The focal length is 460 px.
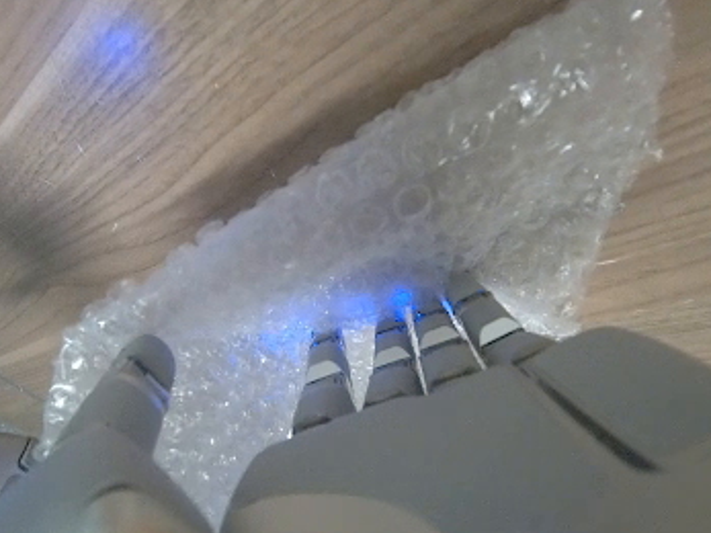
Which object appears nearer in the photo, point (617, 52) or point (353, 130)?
point (617, 52)

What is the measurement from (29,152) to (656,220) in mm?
232

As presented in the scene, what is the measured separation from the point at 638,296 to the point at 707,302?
20 millimetres

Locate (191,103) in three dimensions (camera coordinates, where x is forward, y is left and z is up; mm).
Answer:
(151, 55, 49)

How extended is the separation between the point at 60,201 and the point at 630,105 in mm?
219

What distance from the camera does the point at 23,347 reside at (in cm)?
33.4

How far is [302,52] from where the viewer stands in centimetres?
13.0

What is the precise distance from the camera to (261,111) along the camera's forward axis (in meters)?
0.146

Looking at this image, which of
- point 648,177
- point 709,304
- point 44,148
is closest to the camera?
point 648,177

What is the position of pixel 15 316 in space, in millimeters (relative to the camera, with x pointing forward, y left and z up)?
(301, 235, -32)

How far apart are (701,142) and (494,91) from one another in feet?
0.181

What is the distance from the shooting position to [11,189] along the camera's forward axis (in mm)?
206

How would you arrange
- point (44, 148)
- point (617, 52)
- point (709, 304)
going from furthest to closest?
point (44, 148) > point (709, 304) > point (617, 52)

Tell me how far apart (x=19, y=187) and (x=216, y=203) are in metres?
0.103

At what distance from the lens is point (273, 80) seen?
0.454 feet

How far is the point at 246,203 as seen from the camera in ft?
0.574

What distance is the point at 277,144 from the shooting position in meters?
0.153

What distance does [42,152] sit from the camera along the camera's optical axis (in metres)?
0.185

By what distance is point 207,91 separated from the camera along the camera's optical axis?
0.146m

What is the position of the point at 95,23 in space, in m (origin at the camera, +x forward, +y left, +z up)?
(0.140, 0.081, 0.069)

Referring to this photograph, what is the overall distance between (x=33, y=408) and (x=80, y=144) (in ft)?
1.287

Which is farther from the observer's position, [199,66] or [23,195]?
[23,195]

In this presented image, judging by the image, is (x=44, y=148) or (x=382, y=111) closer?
(x=382, y=111)
